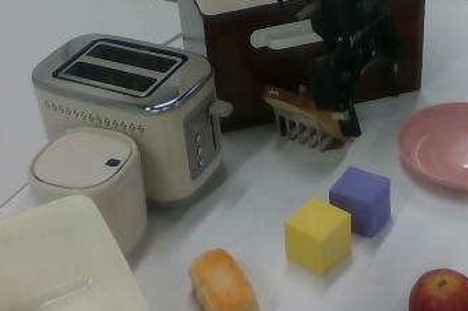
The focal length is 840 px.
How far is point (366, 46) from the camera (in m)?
0.913
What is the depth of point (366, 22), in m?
0.871
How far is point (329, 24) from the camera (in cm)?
87.3
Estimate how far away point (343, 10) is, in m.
0.861
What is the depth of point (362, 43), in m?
0.907
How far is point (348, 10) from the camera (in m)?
0.862
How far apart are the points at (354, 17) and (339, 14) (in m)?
0.016
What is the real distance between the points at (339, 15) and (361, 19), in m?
0.024
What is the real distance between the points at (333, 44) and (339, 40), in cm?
0.8
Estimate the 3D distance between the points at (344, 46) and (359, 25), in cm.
2.9
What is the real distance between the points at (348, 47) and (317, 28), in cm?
3.9
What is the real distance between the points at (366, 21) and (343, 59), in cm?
4.7
